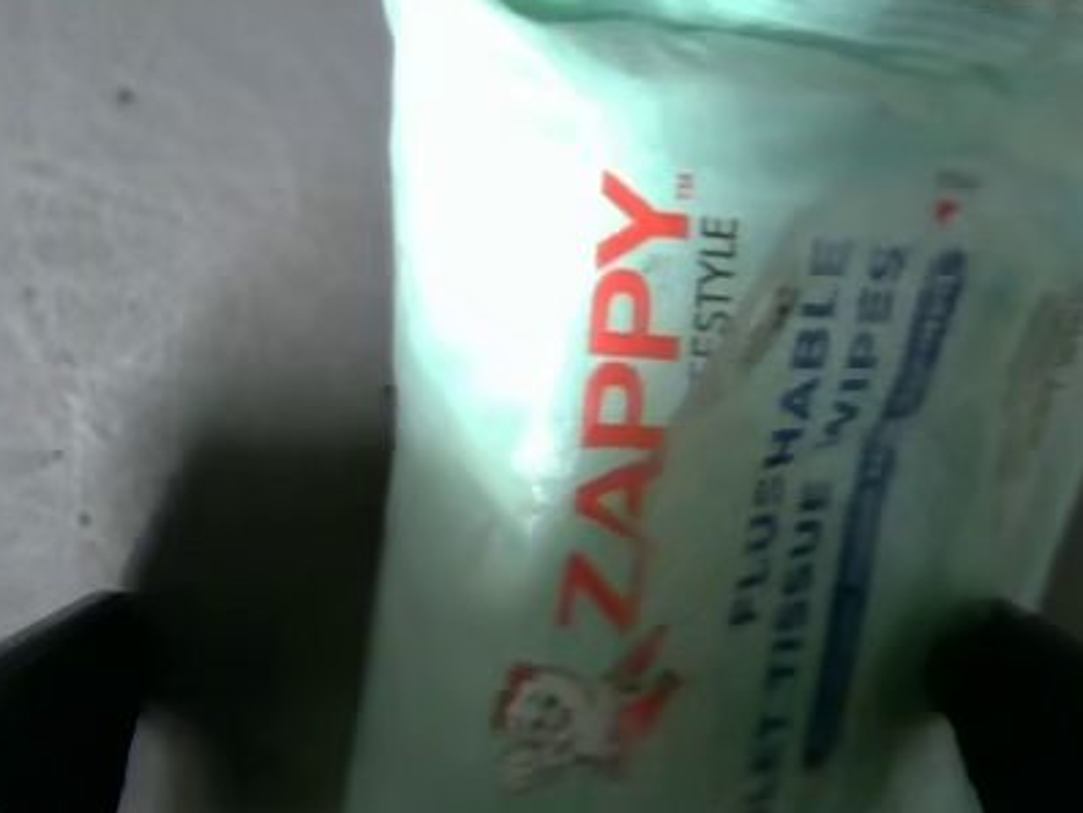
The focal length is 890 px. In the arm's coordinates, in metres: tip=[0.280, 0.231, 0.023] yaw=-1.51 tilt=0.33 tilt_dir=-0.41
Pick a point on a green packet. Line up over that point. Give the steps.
Green packet: at (784, 162)
Where the gripper would land: (527, 645)
Gap right in the picture ≈ 0.016 m
Gap up in the picture ≈ 0.051 m
Picture right, in the arm's axes = (cos(yaw), sin(yaw)) = (cos(-1.51), sin(-1.51)) = (0.061, -0.998)
Picture up, in the arm's axes = (-sin(yaw), cos(yaw)) = (0.998, 0.061)
Move = gap right * picture right + gap up * picture up = 0.016 * (0.061, -0.998) + 0.051 * (0.998, 0.061) = (0.052, -0.013) m
New position = tip + move = (0.280, 0.231) + (0.052, -0.013) = (0.332, 0.218) m
Length of the move = sqrt(0.052^2 + (-0.013)^2) = 0.054 m
Lined up to begin with (within 0.02 m)? 0.054 >= 0.02, so no
